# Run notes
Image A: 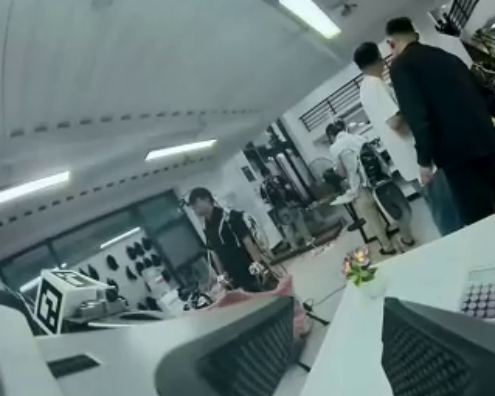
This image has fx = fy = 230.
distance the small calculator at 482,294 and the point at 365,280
1.0 feet
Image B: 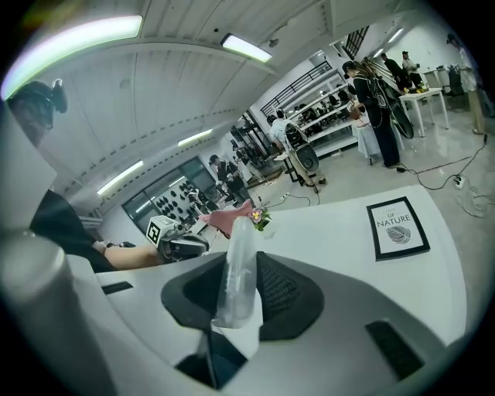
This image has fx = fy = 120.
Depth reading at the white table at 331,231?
Maybe 1.1 feet.
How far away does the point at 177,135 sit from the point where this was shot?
It's 9.1 feet away.
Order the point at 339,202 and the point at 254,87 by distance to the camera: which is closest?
That would be the point at 339,202.
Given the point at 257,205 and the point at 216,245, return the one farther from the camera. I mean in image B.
That's the point at 257,205.
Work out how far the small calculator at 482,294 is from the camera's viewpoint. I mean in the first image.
Roughly 0.9 feet.
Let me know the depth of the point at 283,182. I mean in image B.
Looks like 10.9 feet.
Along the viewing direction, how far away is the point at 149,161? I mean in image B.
The depth is 9.1 feet.
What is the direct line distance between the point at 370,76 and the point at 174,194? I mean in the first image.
15.2 feet or so.
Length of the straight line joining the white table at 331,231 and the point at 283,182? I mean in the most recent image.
About 10.1 feet, straight-line.
